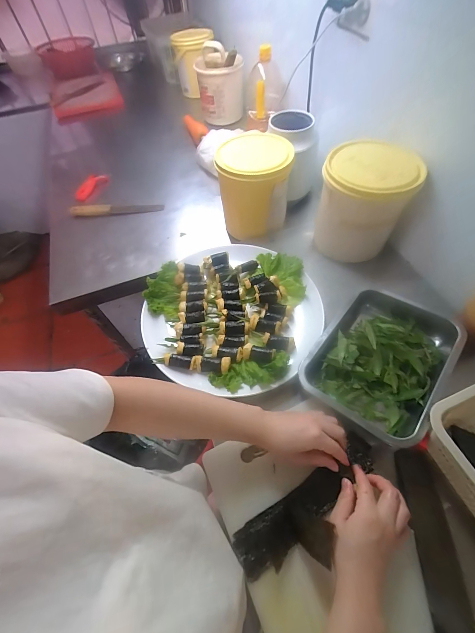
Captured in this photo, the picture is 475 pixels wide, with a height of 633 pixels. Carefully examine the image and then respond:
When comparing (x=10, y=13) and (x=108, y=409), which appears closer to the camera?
(x=108, y=409)

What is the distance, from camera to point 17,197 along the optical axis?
1488 mm

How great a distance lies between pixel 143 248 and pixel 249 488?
2.035 feet

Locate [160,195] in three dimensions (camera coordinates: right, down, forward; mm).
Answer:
(-254, -399, 912)

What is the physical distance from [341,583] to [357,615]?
2.5cm

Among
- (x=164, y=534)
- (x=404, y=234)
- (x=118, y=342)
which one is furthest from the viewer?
(x=118, y=342)

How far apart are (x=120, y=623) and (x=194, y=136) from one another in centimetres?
129.2

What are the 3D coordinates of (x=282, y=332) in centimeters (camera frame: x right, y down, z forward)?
(8.7, 3.1, 53.3)

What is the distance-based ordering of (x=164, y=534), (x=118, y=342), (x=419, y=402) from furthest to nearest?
(x=118, y=342) → (x=419, y=402) → (x=164, y=534)

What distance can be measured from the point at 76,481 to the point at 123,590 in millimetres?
78

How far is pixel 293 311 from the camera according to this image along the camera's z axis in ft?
1.851

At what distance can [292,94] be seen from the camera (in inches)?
27.54

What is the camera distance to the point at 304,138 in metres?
0.673

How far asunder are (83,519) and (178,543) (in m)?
0.107

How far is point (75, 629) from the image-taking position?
0.156 meters

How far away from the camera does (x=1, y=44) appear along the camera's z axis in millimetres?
1344

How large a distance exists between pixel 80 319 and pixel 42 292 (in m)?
0.246

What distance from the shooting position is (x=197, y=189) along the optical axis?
0.867 metres

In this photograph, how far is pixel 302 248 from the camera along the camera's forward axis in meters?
0.753

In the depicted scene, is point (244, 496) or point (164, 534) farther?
point (244, 496)

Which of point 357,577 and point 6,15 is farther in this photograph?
point 6,15

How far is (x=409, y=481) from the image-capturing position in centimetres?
39.4

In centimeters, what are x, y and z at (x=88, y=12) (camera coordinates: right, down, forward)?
(-77.4, -158.7, 144.1)
